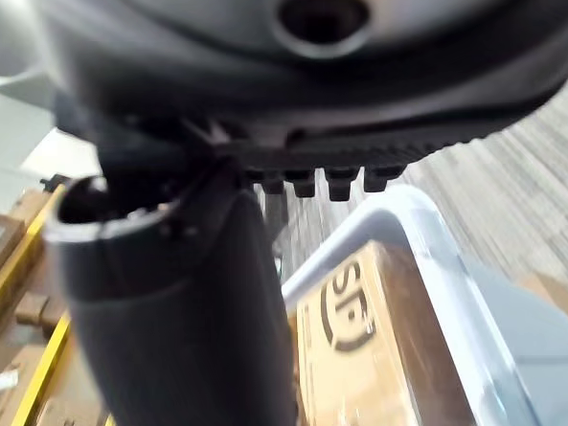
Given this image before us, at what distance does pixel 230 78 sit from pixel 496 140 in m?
0.841

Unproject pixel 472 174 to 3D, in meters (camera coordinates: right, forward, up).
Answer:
(0.479, 0.718, 0.097)

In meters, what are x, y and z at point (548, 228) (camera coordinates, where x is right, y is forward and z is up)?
(0.522, 0.551, -0.030)

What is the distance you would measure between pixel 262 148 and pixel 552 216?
0.725 m

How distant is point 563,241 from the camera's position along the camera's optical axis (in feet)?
1.721

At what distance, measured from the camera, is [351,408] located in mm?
192

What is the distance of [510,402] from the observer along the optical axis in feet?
0.394

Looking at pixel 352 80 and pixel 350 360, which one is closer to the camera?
pixel 352 80

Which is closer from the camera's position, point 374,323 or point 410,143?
point 410,143

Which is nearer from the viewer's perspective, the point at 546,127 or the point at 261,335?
the point at 261,335

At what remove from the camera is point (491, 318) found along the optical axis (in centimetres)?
14.1

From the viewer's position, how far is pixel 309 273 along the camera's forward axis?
0.962 feet

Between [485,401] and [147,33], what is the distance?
172 millimetres

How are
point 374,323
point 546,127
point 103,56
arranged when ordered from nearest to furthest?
point 103,56, point 374,323, point 546,127

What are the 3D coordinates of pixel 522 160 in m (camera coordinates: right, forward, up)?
(0.528, 0.621, 0.117)

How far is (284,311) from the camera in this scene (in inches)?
2.94

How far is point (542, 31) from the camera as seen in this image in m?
0.045

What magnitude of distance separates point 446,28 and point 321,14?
0.019 meters

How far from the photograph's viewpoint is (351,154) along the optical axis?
0.064 meters

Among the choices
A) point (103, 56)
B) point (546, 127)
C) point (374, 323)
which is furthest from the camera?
point (546, 127)

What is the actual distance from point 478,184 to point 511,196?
0.084 metres

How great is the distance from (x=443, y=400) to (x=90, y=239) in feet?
0.616

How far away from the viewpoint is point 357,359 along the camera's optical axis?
19.9 cm
